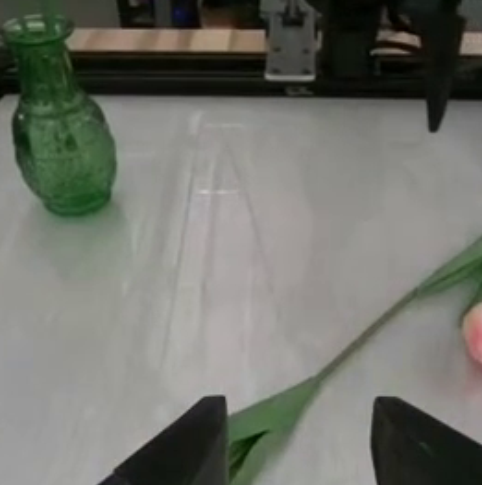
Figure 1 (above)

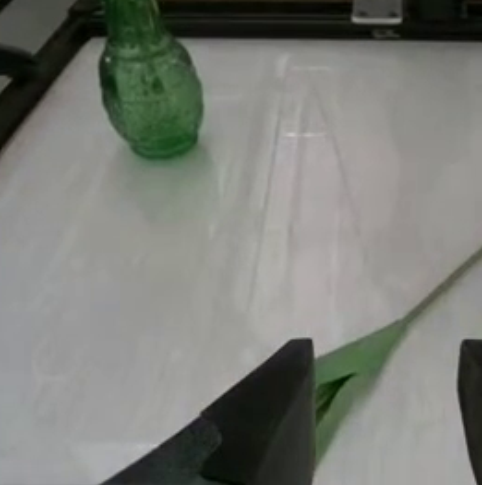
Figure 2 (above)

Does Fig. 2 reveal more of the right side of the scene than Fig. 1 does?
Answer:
no
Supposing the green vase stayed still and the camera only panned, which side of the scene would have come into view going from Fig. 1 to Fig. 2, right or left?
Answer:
left
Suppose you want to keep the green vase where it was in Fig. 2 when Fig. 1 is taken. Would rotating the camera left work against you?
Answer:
no
